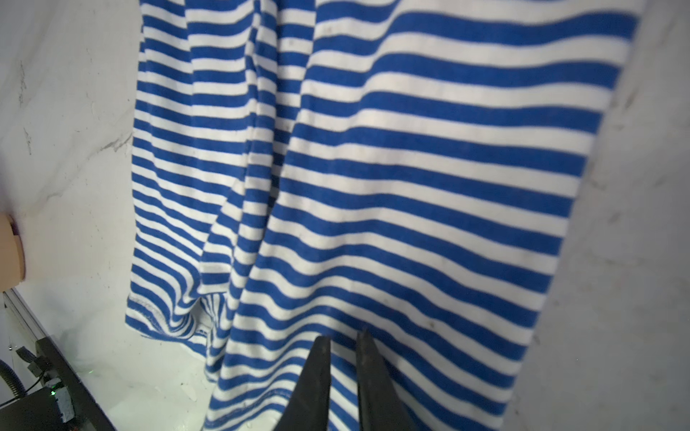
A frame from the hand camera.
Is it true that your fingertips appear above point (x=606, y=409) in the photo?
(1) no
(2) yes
(2) yes
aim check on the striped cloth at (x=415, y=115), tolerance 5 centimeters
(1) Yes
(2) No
(2) No
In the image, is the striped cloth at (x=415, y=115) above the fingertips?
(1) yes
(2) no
(1) yes
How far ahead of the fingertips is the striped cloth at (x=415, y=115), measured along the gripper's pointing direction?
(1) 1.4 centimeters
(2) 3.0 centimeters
(1) 1.4 centimeters
